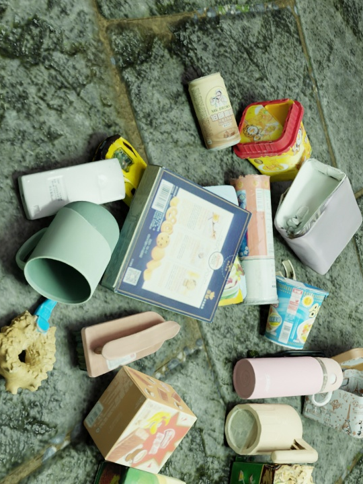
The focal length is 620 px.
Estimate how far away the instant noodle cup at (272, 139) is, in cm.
108.7
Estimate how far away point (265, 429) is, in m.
0.95
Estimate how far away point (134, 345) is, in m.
0.79
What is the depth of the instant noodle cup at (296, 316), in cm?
107.5
